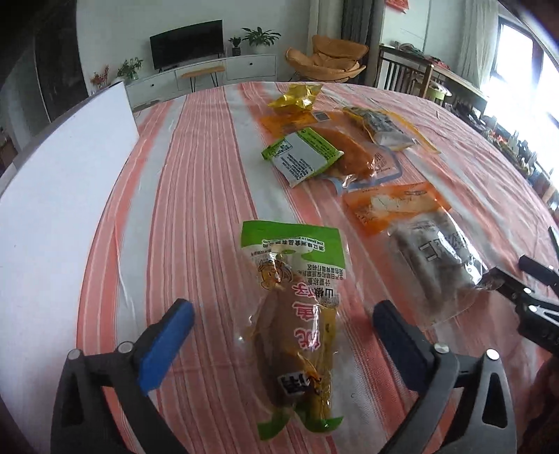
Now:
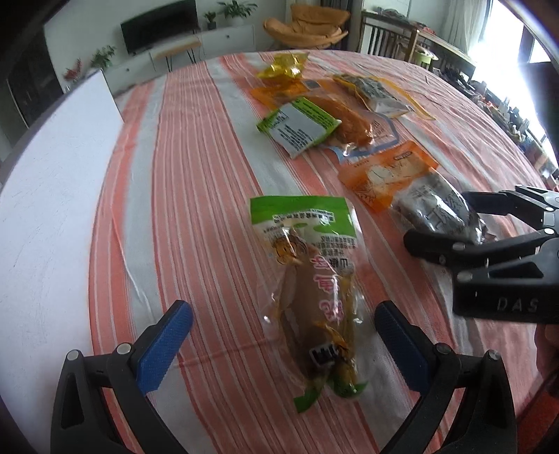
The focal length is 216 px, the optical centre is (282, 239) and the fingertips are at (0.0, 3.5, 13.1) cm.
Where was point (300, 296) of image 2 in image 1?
[277, 321]
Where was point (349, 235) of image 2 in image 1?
[338, 266]
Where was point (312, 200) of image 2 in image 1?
[303, 228]
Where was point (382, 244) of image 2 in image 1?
[372, 274]
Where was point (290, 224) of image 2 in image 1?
[278, 249]
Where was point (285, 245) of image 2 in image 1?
[270, 270]
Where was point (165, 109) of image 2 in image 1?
[179, 128]
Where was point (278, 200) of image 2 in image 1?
[270, 226]
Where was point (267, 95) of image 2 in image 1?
[277, 124]
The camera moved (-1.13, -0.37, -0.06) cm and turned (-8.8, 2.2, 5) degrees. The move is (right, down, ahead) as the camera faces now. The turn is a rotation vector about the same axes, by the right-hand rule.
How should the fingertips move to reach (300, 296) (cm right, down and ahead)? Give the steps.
Match in image 1: (277, 321)
Lens distortion: small
Corrected for the turn = (277, 321) rotated by (8.8, -2.2, -5) degrees = (275, 285)
Shift in x = 275 − 300 = -25 px
Pixels from centre = 275 − 282 = -7 px
Depth = (focal length × move right − pixels from centre × move ahead) ÷ shift = (216 × (-1.13) − (-7) × (-0.06)) ÷ (-25) = (-244.08 − 0.42) ÷ (-25) = -244.5 ÷ (-25) = 9.8 cm
Right of the camera = (x − centre x) × depth ÷ focal length = (300 − 282) × 9.8 ÷ 216 = 0.8 cm
Down from the camera = (y − centre y) × depth ÷ focal length = (296 − 239) × 9.8 ÷ 216 = 2.6 cm
From the fingertips = (right, down, depth) − fingertips = (0.8, 2.6, 9.8) − (0.0, 3.5, 13.1) = (0.8, -0.9, -3.3) cm
Would the fingertips close on that exact spot? maybe
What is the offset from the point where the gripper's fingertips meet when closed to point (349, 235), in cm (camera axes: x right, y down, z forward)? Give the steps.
Match in image 1: (338, 266)
Lens distortion: too large to triangulate
Depth ≈ 11.7 cm
Right of the camera ≈ 3.8 cm
Down from the camera ≈ -0.2 cm
From the fingertips = (right, down, depth) − fingertips = (3.8, -0.2, 11.7) − (0.0, 3.5, 13.1) = (3.8, -3.7, -1.4) cm
Would the fingertips close on that exact spot? no
